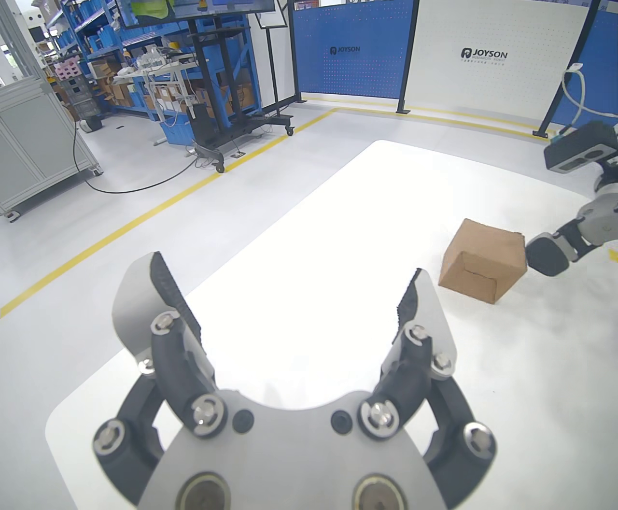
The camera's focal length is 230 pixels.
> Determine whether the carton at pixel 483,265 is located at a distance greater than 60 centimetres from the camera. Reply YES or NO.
NO.
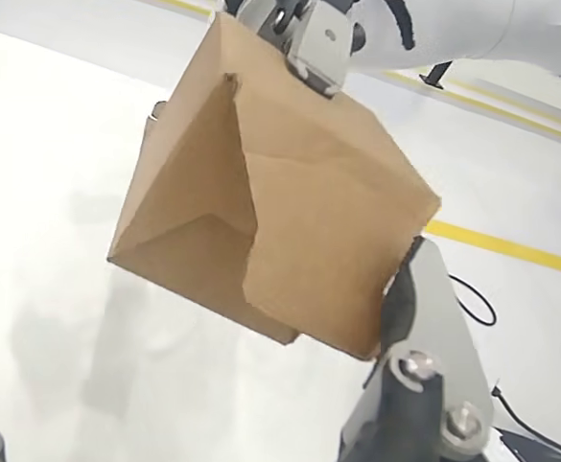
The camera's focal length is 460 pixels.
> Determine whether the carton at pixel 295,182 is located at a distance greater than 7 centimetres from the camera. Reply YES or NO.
YES.
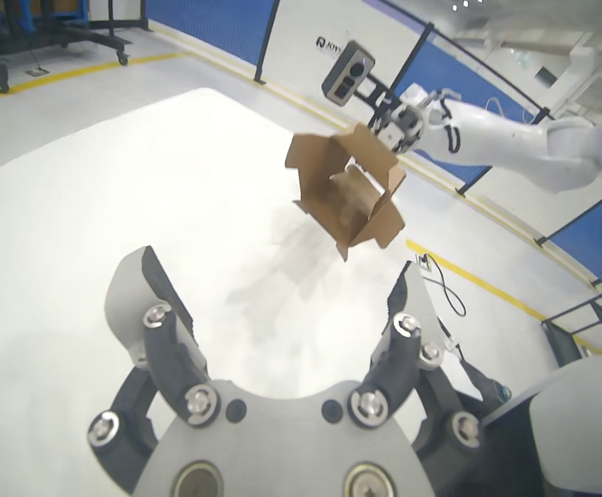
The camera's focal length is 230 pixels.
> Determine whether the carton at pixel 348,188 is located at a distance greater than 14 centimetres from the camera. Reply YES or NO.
YES.
